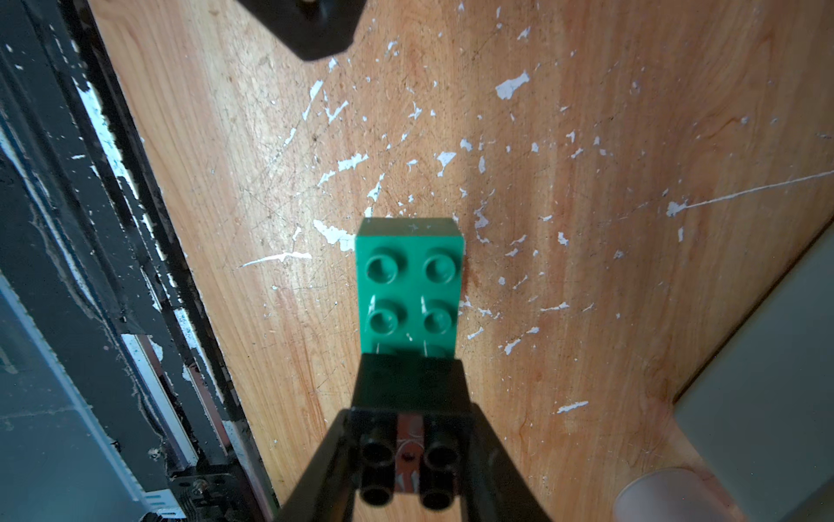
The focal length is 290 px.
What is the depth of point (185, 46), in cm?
16.5
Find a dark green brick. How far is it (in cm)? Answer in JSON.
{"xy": [409, 279], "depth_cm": 9.4}
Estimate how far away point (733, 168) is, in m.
0.195
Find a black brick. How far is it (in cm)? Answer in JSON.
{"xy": [411, 388], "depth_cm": 8.5}
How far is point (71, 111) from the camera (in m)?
0.177
